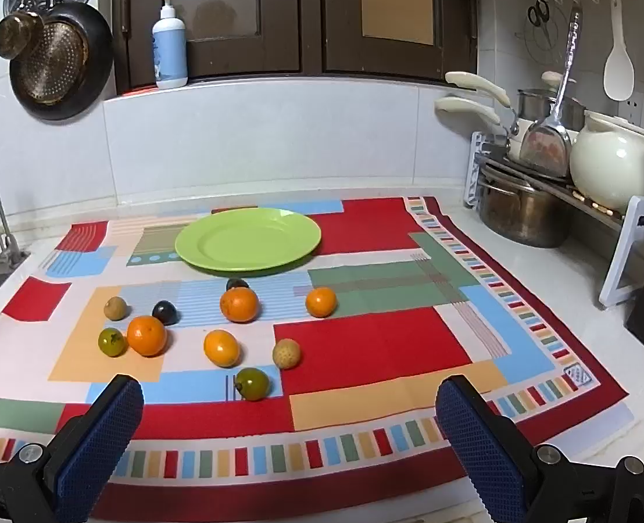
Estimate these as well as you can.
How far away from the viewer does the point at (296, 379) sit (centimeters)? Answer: 30.0 cm
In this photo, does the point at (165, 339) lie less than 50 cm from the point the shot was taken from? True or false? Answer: true
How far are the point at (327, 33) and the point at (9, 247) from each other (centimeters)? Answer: 72.3 cm
